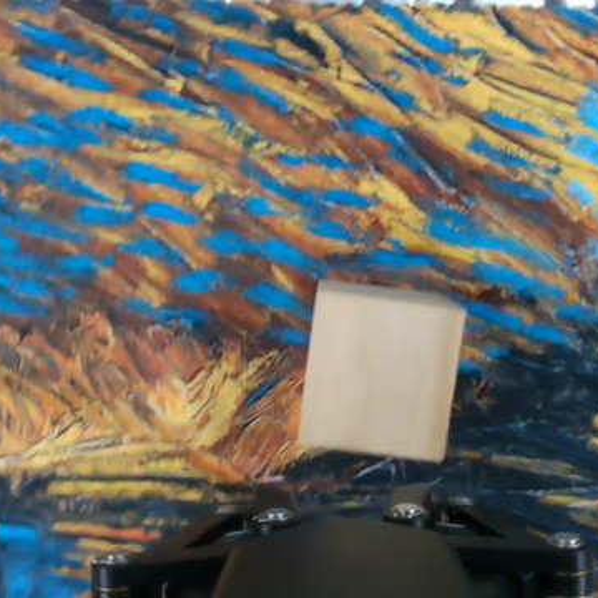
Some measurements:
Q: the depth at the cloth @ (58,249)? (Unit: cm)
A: Looks like 34.6 cm.
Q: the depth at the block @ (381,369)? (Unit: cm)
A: Looks like 29.9 cm.
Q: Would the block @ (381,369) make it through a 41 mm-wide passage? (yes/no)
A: no
